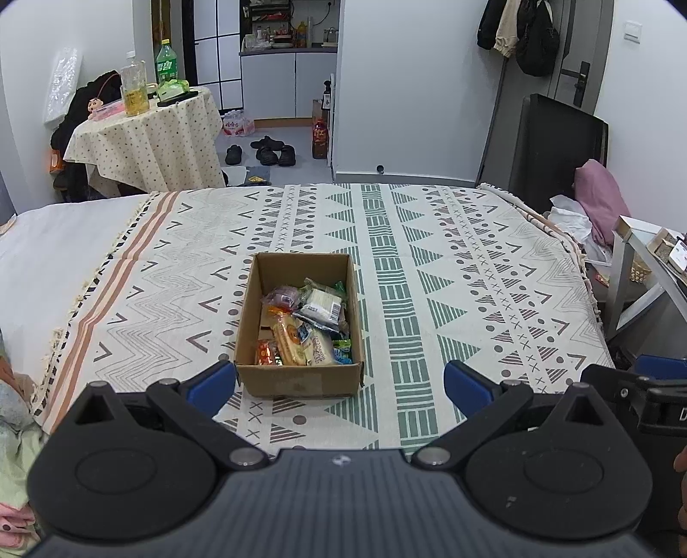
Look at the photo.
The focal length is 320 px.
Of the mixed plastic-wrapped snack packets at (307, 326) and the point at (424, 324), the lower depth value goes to the mixed plastic-wrapped snack packets at (307, 326).
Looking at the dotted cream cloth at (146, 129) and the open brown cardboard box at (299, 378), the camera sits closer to the open brown cardboard box.
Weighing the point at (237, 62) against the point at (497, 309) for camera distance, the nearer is the point at (497, 309).
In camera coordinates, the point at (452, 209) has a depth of 31.1 inches.
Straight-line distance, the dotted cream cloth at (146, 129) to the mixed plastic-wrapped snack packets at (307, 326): 32.8 inches.
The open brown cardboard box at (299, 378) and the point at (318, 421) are 3.2 inches apart.
